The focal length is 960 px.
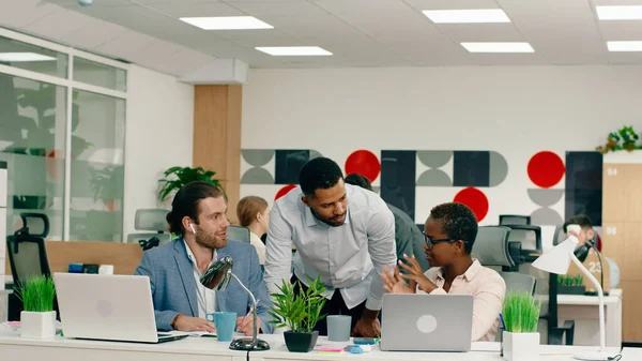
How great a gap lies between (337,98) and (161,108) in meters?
2.24

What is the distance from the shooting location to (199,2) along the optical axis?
8414mm

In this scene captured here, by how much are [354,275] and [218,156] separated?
26.4 feet

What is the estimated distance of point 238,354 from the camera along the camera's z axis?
3.24 meters

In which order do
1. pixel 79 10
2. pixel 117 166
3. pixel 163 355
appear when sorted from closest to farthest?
1. pixel 163 355
2. pixel 79 10
3. pixel 117 166

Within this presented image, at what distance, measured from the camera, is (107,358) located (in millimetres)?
3377

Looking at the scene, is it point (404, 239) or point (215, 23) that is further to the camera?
point (215, 23)

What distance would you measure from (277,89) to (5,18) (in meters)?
4.63

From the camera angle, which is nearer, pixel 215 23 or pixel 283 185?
pixel 215 23

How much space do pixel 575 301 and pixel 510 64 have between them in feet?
17.4

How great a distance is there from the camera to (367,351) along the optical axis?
3.26m

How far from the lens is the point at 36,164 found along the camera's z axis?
9.15m

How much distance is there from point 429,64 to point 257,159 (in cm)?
252

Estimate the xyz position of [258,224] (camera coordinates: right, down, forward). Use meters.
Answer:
(-0.49, 0.34, 7.44)

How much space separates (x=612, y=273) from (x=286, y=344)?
5599 millimetres

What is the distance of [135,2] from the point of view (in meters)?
8.52

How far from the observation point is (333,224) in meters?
4.11

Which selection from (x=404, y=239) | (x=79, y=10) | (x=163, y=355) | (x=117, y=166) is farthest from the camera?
(x=117, y=166)

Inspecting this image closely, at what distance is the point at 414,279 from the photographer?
12.3 ft

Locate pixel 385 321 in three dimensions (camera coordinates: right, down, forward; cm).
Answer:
(22, 48, 323)

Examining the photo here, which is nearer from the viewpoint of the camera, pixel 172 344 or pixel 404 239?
pixel 172 344

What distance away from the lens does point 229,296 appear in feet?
13.4

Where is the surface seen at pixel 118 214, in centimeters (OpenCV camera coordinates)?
(-225, 38, 1065)
